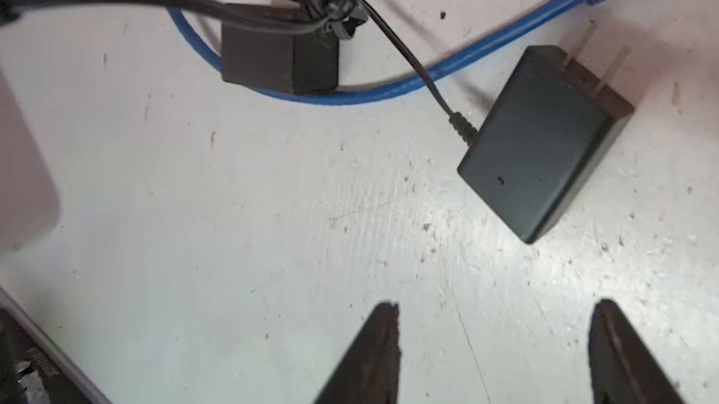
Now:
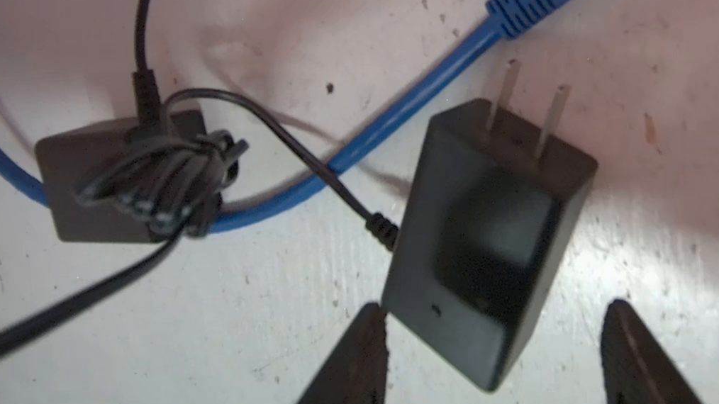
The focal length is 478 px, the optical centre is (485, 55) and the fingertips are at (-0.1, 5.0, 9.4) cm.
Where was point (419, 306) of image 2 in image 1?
[488, 176]
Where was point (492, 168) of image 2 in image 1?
[566, 88]
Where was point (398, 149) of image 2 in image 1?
[486, 69]
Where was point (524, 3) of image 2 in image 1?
out of view
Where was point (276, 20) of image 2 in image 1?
out of view
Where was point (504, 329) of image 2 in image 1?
[547, 204]
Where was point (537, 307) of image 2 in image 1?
[569, 200]
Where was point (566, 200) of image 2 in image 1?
[614, 121]
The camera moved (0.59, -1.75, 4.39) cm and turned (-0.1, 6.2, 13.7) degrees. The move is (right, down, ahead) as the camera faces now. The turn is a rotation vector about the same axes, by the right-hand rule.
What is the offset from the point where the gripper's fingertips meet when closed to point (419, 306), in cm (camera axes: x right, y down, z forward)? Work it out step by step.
Match in image 1: (488, 176)
Lens distortion: small
Corrected for the turn = (488, 176) rotated by (0.1, -6.2, -13.7) degrees = (465, 177)
Disparity in y = 177 − 306 = -129 px
Pixels from centre = 177 − 55 = 122 px
Depth = (focal length × move down − pixels from centre × move ahead) ÷ disparity = (478 × (-1.75) − 122 × 4.39) ÷ (-129) = (-836.5 − 535.58) ÷ (-129) = -1372.08 ÷ (-129) = 10.6 cm
Right of the camera ≈ -1.5 cm
Down from the camera ≈ 5.2 cm
Offset = (right, down, depth) − fingertips = (-1.5, 5.2, 10.6) − (-0.1, 5.0, 9.4) = (-1.4, 0.2, 1.2) cm
Between the fingers? maybe
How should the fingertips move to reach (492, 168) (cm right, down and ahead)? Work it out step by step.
Match in image 1: (566, 88)
Lens distortion: small
Corrected for the turn = (566, 88) rotated by (0.1, -6.2, -13.7) degrees = (519, 73)
Disparity in y = 73 − 168 = -95 px
Pixels from centre = 73 − 55 = 18 px
Depth = (focal length × move down − pixels from centre × move ahead) ÷ disparity = (478 × (-1.75) − 18 × 4.39) ÷ (-95) = (-836.5 − 79.02) ÷ (-95) = -915.52 ÷ (-95) = 9.6 cm
Right of the camera ≈ 0.1 cm
Down from the camera ≈ 2.1 cm
Offset = (right, down, depth) − fingertips = (0.1, 2.1, 9.6) − (-0.1, 5.0, 9.4) = (0.2, -2.9, 0.2) cm
Between the fingers? no
